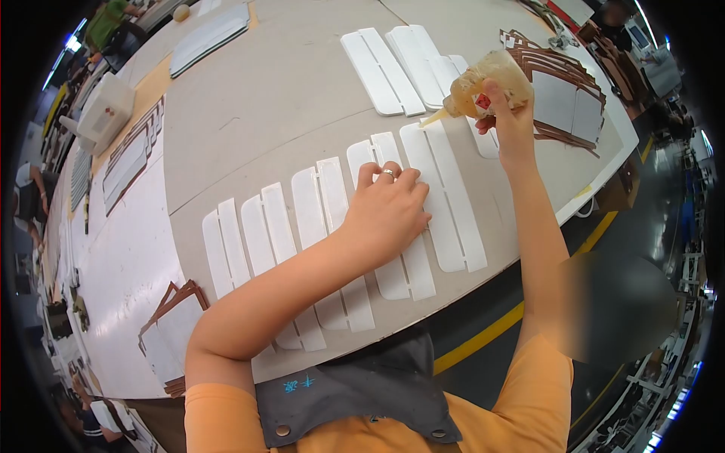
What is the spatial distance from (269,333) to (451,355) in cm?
110.9

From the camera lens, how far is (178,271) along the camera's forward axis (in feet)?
0.931

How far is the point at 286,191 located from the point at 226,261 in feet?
0.443

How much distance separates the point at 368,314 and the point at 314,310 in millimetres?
68

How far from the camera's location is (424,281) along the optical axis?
0.285 metres

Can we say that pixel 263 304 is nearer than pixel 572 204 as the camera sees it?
Yes

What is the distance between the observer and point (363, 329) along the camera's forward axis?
278mm

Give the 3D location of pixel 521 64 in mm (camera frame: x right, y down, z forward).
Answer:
(299, -333, 282)

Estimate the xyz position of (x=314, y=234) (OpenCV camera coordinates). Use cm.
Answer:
(-6.8, -0.1, 29.1)

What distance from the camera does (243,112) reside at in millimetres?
308

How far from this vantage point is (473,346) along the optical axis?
1010mm

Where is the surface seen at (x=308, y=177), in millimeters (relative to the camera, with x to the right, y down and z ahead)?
(-78, -76, 296)

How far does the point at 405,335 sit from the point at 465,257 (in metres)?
0.256

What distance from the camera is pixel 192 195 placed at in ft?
0.961

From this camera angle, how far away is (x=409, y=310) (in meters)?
0.281

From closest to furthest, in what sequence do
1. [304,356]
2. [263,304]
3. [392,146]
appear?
[263,304], [304,356], [392,146]

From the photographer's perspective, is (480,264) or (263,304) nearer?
(263,304)

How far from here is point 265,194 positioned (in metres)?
0.292

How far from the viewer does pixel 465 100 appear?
0.703 ft

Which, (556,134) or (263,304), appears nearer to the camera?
(263,304)

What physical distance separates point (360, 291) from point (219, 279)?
8.14 inches

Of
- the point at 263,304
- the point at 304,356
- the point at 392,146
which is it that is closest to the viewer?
the point at 263,304

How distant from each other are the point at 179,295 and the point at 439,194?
424 millimetres
